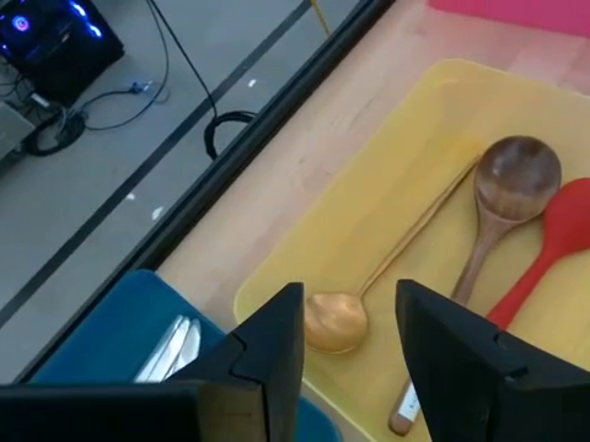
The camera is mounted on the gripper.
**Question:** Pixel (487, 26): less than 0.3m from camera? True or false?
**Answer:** False.

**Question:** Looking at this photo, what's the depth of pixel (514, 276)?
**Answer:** 27.3cm.

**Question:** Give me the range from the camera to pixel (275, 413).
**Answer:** 6.8cm.

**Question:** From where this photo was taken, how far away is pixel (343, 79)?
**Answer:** 42.1cm.

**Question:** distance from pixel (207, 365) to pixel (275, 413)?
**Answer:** 1.5cm.

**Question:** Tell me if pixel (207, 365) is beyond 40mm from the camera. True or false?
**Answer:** True.

